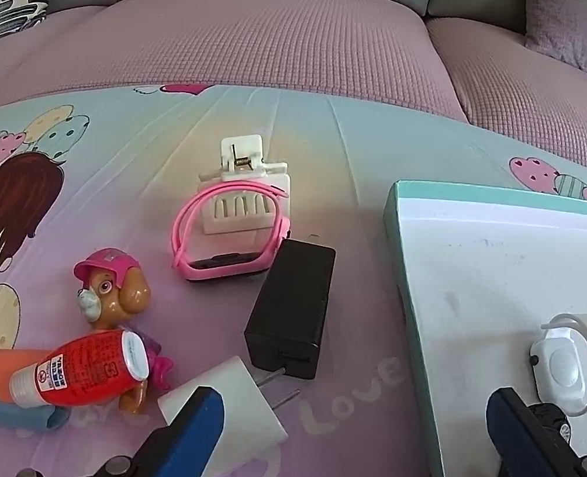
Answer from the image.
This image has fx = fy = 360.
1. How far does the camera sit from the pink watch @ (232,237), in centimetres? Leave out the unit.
20.7
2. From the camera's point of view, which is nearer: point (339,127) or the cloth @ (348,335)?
cloth @ (348,335)
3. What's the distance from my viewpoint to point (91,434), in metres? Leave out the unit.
0.137
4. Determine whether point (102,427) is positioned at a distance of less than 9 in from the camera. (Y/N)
Y
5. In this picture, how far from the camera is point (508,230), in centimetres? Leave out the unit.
21.3
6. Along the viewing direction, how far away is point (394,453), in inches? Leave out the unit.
5.4
